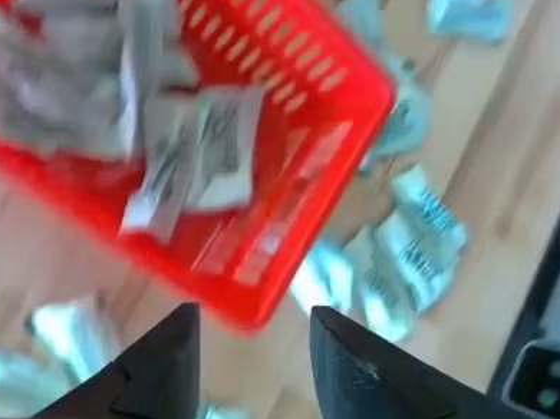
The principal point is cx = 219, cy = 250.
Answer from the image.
In the camera frame (x right, y forward, z up), what are the coordinates of the packet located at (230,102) if the origin is placed at the point where the gripper's fingertips meet? Use cm. Answer: (-0.5, 10.3, 8.6)
